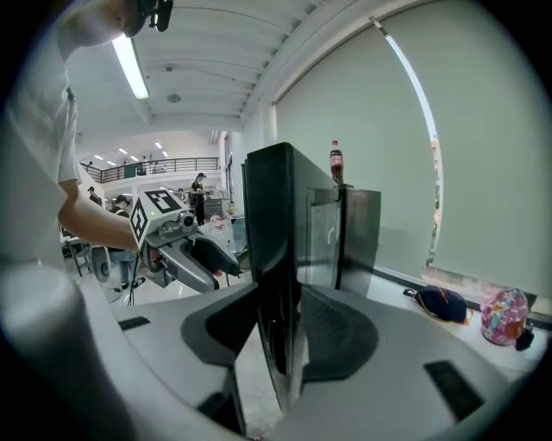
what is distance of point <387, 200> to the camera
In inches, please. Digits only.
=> 29.1
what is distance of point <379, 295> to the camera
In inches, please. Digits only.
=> 27.8
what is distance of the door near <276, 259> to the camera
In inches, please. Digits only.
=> 3.6
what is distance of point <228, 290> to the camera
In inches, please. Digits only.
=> 3.2
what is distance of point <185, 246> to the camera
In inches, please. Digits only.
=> 6.6
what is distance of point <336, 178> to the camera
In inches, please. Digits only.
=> 22.5
